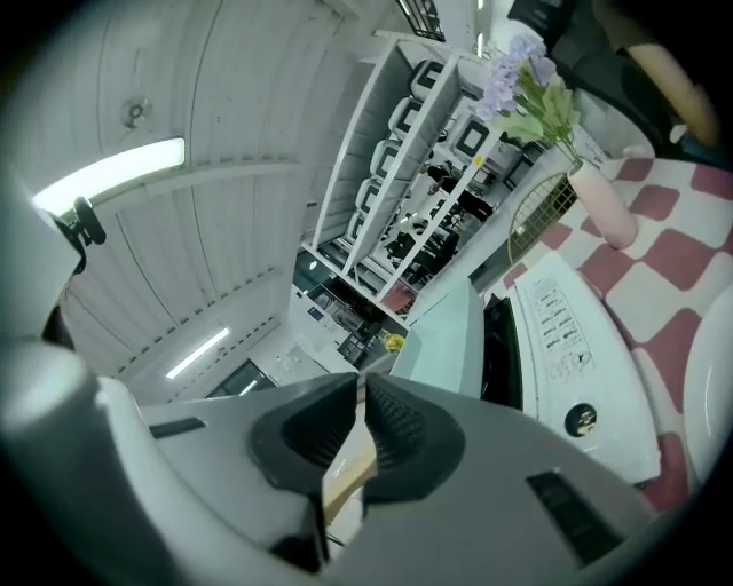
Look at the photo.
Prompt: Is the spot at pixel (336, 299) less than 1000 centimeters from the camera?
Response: Yes.

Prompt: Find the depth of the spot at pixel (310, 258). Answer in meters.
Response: 5.422 meters.

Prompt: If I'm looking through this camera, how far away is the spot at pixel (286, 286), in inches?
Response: 132.2 inches.

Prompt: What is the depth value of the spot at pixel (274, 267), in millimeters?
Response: 2887 millimeters.

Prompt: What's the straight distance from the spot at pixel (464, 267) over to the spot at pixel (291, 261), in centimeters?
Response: 272.8 centimeters.

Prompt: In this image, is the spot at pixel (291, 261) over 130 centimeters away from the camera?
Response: Yes.

